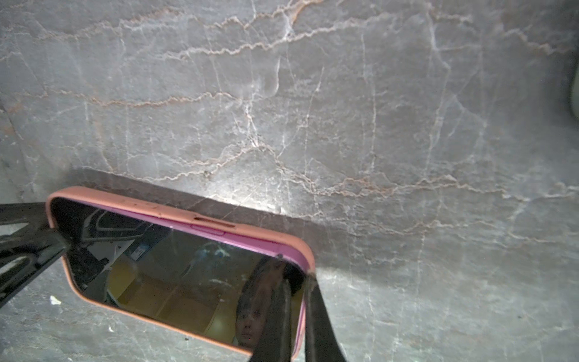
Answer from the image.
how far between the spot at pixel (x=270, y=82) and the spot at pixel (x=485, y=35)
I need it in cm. roughly 8 cm
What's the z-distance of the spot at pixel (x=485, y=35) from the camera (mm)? roughly 71 mm
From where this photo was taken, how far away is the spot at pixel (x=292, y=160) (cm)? roughly 9 cm
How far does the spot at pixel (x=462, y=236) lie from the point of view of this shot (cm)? roughly 9 cm
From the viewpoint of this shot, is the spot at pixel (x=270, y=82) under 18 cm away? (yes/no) yes
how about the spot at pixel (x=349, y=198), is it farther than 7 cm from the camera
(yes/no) yes
